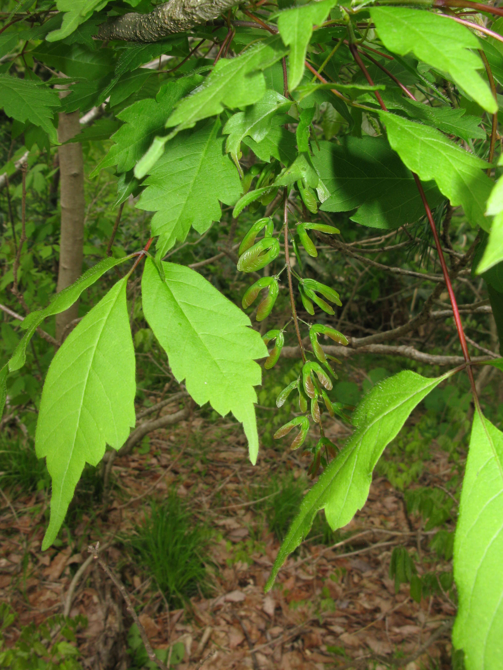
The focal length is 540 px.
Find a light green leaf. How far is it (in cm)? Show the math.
Position in the image: (87, 399)
Edge pixels: (43, 548), (125, 277)
Span in pixels = sqrt((125 - 43)^2 + (548 - 277)^2) = 283 px
Physical span: about 8.9 cm
Distance from the camera = focal length * physical span / span in pixels = 540 * 8.9 / 283 = 17.0 cm
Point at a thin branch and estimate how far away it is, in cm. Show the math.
Position in the image: (435, 238)
Edge pixels: (355, 45), (475, 405)
Span in pixels = sqrt((475 - 355)^2 + (405 - 45)^2) = 379 px
Physical span: about 11.8 cm
Distance from the camera = focal length * physical span / span in pixels = 540 * 11.8 / 379 = 16.8 cm
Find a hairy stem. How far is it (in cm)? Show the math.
Position in the image: (290, 272)
Edge pixels: (283, 189), (303, 362)
Span in pixels = sqrt((303 - 283)^2 + (362 - 189)^2) = 174 px
Physical span: about 5.6 cm
Distance from the camera = focal length * physical span / span in pixels = 540 * 5.6 / 174 = 17.4 cm
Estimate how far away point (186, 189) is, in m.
0.181
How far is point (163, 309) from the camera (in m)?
0.174
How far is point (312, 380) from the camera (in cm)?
17.9
